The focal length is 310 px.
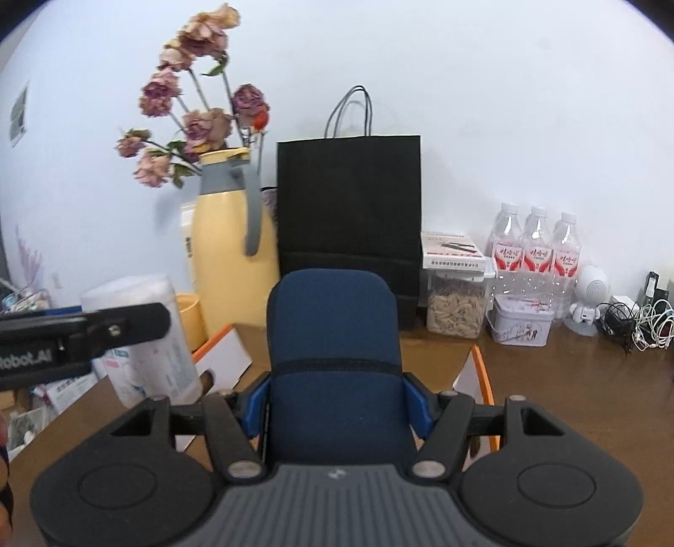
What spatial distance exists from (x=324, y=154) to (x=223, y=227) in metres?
0.210

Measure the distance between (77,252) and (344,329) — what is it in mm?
1360

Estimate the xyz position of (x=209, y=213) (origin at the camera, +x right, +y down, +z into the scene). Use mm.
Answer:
(-185, -131, 412)

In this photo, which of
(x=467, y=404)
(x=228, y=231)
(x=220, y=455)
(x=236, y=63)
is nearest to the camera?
(x=220, y=455)

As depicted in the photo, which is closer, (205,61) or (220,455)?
(220,455)

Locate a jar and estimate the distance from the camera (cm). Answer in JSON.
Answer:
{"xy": [455, 312], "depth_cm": 49.3}

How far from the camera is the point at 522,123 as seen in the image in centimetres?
44.0

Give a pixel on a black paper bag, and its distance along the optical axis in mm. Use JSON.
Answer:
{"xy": [350, 211], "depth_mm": 501}

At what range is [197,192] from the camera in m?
0.690

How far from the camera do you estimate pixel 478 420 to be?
0.086 meters

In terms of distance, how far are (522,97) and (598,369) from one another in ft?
1.669

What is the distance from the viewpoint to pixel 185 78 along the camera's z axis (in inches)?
22.11

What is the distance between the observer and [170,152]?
48.9cm

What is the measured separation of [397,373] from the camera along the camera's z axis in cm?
12.3

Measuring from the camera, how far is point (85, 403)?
1.126ft

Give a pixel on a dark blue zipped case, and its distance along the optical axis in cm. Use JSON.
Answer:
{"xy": [333, 362], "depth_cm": 12.0}

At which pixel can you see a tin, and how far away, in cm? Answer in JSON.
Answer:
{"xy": [520, 324], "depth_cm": 45.9}

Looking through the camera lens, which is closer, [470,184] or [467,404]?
[467,404]

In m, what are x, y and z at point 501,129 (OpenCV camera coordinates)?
(0.305, -0.326, 0.459)

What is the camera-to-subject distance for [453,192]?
1.772 feet

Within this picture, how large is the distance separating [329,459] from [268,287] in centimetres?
39.5

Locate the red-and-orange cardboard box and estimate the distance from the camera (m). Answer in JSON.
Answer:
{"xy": [476, 375], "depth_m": 0.314}
